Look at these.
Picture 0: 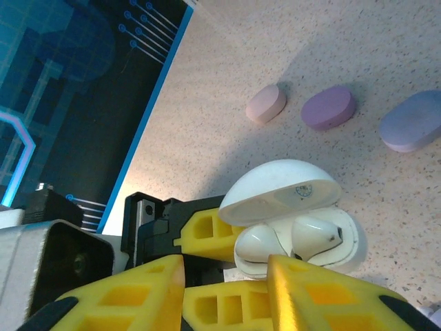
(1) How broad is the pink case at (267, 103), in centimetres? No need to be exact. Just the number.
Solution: 6
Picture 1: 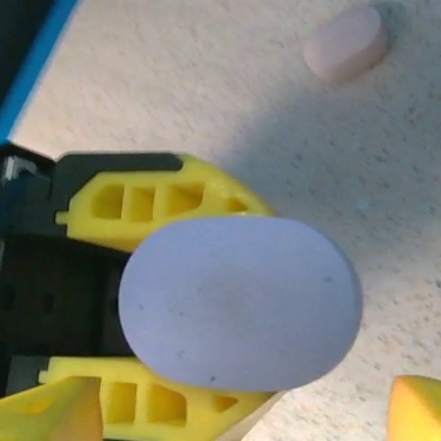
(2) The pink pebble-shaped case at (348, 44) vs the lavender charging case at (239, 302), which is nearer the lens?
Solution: lavender charging case
